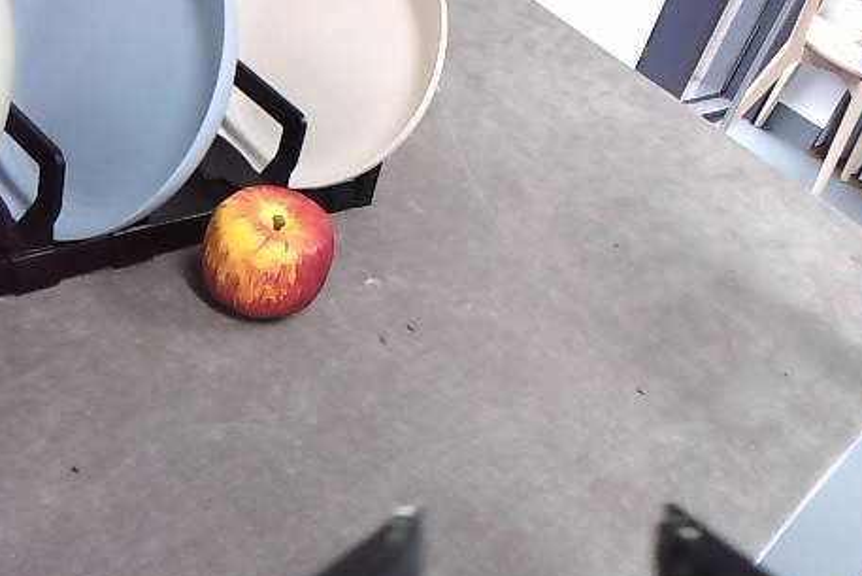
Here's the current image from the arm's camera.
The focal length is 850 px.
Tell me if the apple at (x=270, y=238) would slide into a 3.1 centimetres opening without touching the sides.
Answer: No.
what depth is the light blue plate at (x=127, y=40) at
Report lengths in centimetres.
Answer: About 47.4 centimetres from the camera.
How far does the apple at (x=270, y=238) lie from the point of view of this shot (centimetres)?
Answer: 47.1 centimetres, roughly.
